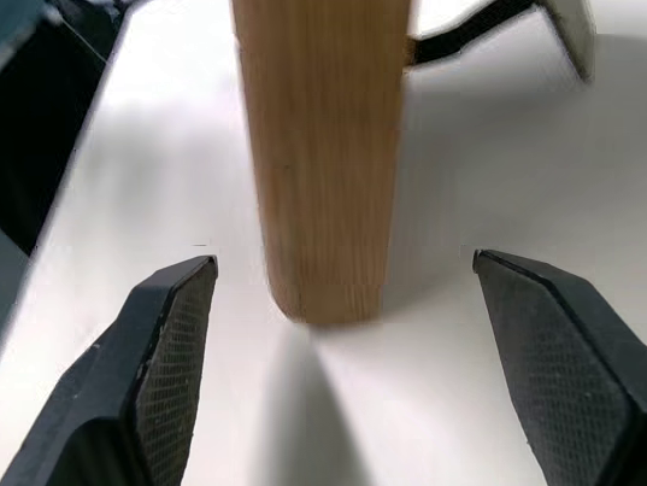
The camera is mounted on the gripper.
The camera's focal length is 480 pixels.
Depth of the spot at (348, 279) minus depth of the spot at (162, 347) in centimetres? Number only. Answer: 5
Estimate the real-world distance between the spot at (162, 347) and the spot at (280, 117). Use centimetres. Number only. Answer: 5
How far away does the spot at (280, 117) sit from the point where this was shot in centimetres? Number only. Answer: 9
